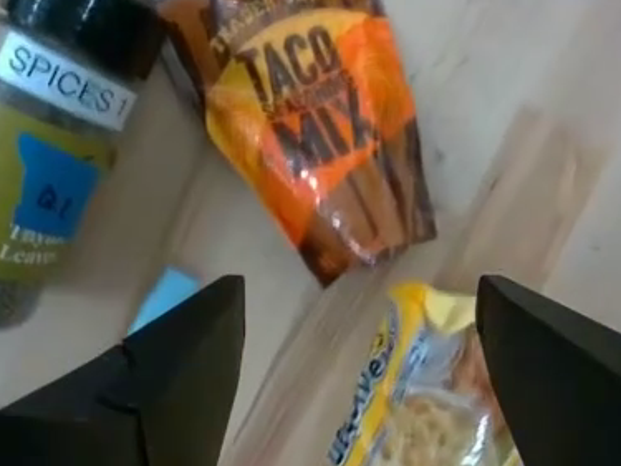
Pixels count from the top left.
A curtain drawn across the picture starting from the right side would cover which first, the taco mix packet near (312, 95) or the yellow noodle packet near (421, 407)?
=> The yellow noodle packet.
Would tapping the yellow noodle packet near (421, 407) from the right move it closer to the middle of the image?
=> Yes.
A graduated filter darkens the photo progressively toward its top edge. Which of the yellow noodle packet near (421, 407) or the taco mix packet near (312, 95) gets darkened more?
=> The taco mix packet.
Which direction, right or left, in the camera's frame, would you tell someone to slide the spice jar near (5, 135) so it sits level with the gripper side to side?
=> Right.
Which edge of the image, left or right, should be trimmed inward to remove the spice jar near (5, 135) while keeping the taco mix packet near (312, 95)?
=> Left.
